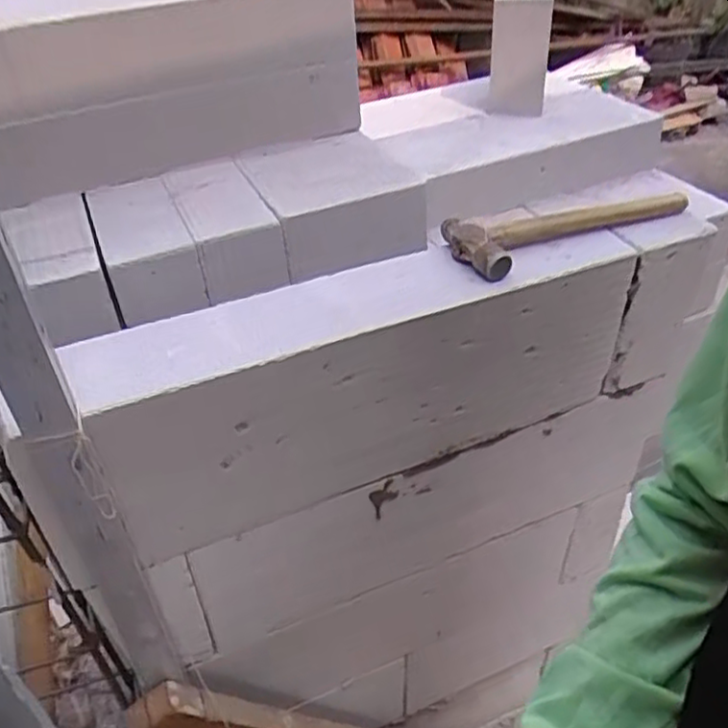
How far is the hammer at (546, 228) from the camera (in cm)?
68.1
